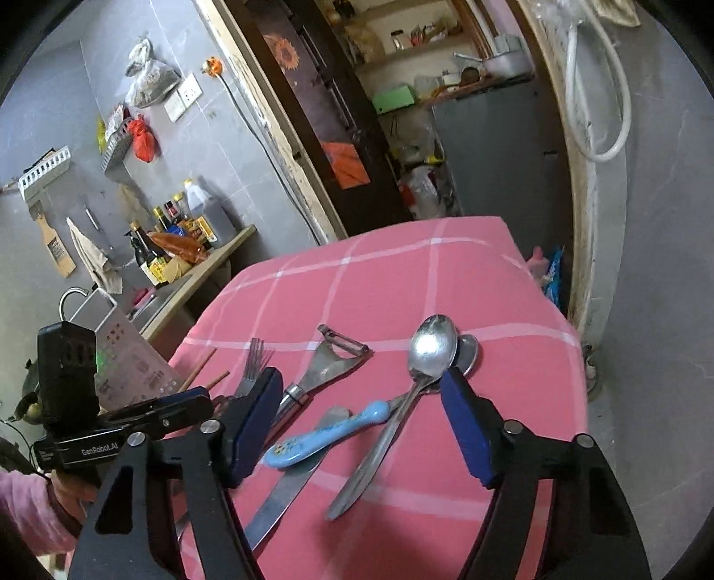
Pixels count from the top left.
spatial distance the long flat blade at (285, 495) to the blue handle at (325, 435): 4.7 cm
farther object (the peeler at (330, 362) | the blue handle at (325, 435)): The peeler
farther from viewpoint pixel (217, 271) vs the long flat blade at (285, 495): Pixel (217, 271)
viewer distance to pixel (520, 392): 12.1 cm
